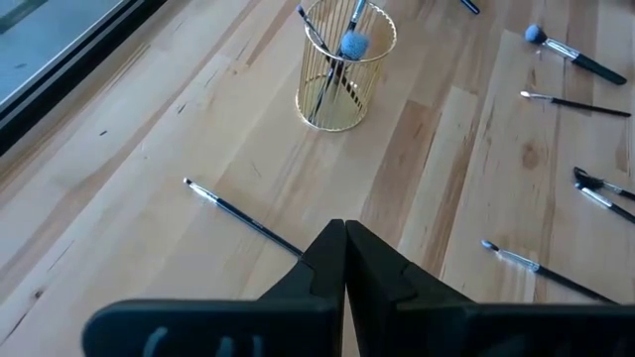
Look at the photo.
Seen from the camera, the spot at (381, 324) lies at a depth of 0.067 meters.
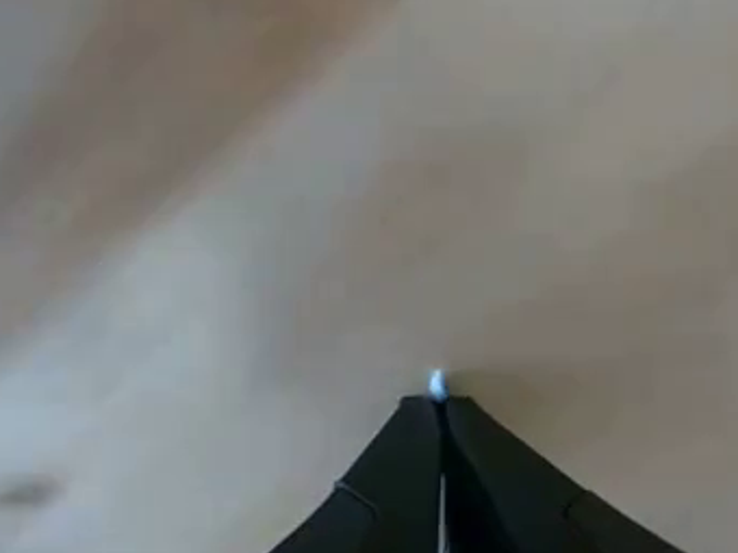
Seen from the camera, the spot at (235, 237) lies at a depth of 0.092 meters.
